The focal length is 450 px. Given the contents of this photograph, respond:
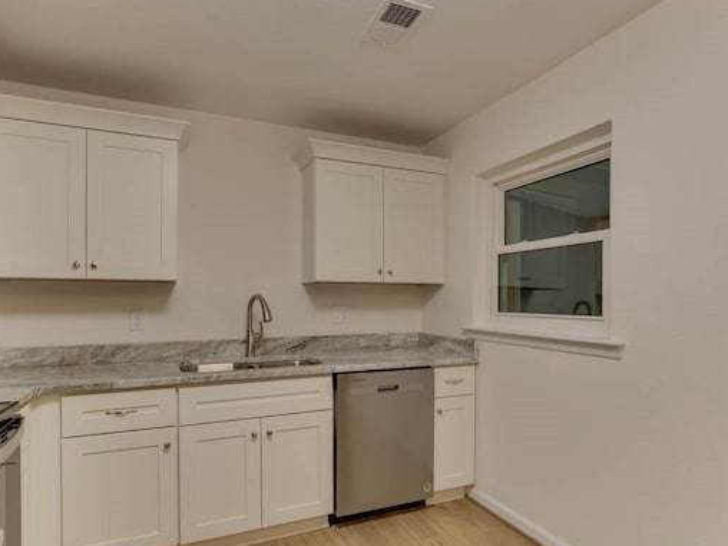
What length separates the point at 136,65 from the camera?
2232 mm

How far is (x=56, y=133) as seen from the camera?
7.18 ft

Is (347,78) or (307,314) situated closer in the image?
(347,78)

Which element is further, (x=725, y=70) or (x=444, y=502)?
(x=444, y=502)

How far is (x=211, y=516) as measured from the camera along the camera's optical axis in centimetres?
217

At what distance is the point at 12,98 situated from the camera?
210cm

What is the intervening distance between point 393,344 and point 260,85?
1947 mm

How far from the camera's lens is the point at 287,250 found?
3.01 m

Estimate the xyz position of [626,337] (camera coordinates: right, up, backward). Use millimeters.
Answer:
(1110, -271, -1894)

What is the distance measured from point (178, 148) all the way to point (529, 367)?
7.47 feet

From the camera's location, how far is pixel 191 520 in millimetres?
2128

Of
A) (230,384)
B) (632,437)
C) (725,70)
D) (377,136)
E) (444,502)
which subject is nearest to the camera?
(725,70)

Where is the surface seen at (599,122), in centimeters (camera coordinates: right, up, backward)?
(107, 68, -203)

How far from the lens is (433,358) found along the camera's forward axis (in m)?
2.68

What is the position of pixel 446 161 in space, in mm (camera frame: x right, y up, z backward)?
(568, 771, -3076)

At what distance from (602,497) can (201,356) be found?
2222 mm

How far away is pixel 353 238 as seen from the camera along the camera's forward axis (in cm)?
286

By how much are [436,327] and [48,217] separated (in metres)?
2.41

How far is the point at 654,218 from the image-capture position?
1.80 meters

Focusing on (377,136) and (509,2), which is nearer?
(509,2)

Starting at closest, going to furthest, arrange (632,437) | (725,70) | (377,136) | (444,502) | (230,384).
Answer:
(725,70), (632,437), (230,384), (444,502), (377,136)

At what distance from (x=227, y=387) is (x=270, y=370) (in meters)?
0.22

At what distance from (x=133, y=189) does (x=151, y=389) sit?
3.39 feet
